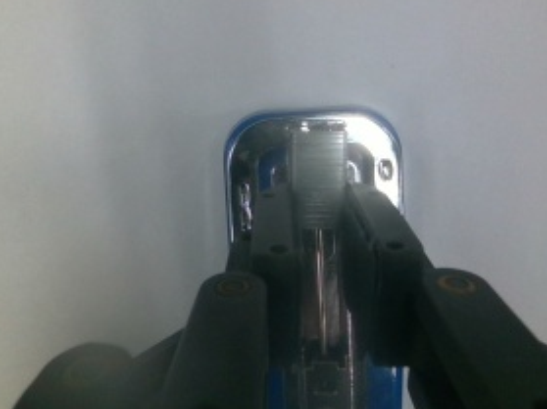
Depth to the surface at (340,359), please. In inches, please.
4 inches

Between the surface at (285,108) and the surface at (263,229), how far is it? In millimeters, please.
70 millimeters

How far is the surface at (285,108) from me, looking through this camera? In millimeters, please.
143 millimeters

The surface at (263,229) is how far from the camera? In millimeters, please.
84 millimeters

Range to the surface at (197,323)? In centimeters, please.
6 centimeters

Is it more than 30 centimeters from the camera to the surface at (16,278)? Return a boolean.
false

